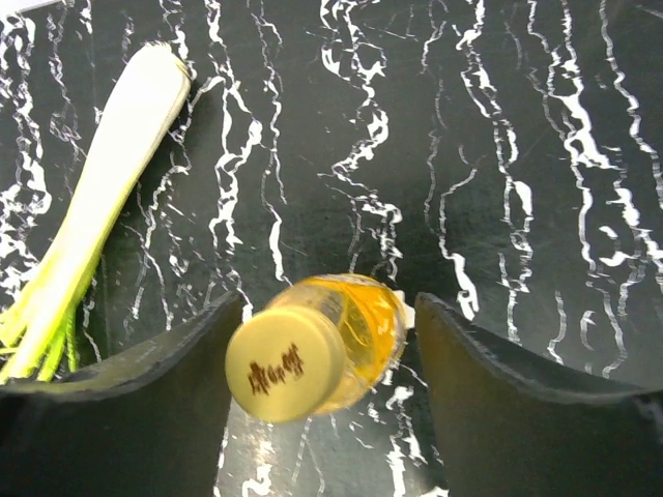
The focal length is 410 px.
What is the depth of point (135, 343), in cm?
34.8
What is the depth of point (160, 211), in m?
0.359
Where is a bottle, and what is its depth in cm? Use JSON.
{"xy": [309, 354], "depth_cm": 10.2}
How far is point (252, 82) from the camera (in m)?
0.358
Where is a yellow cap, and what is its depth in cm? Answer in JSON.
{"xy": [286, 354], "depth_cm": 10.3}
